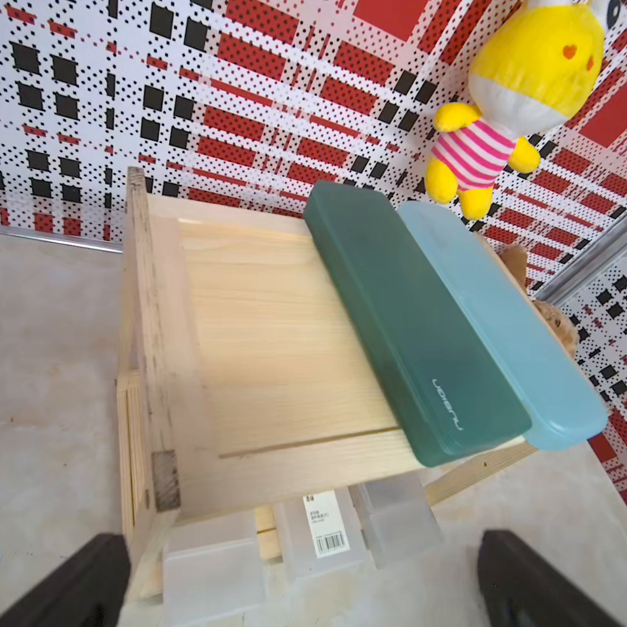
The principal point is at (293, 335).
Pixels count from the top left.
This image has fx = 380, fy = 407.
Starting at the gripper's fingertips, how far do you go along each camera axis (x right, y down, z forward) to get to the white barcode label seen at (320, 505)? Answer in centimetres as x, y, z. (1.7, 9.3, 24.7)
